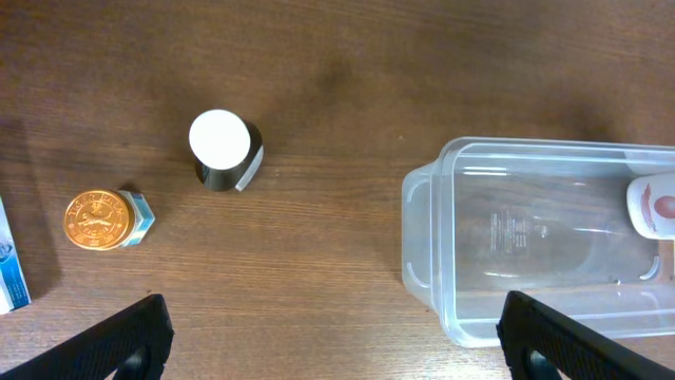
### For a two-finger grasp, how wide is the white cap at (218, 131)? Give it in millimeters. Don't use digits.
Thirty-one millimetres

### Checking: how far is the gold-lidded jar from my camera right now? Give it in millimeters. Don't use digits.
Two hundred sixteen millimetres

### Length of the straight line joining the gold-lidded jar at (99, 220) and the white cap at (218, 131)? Give it in millimeters. Don't use digits.
One hundred ten millimetres

